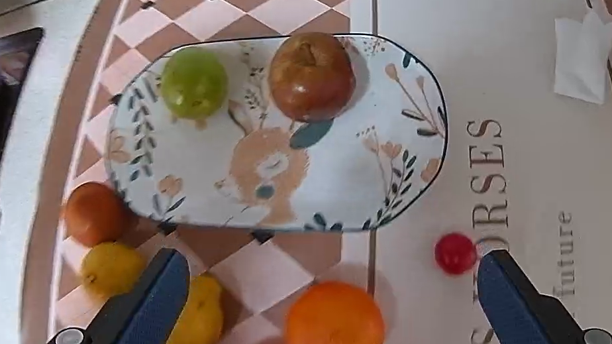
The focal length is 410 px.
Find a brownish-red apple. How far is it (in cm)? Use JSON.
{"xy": [312, 76], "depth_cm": 27.4}
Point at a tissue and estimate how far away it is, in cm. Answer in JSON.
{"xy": [583, 57], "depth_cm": 30.4}
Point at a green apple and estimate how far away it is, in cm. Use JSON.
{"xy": [194, 83], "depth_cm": 29.2}
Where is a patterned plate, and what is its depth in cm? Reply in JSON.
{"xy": [388, 157], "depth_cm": 30.1}
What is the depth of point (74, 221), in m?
0.27
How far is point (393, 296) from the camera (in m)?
0.27
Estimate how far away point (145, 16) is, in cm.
40.0
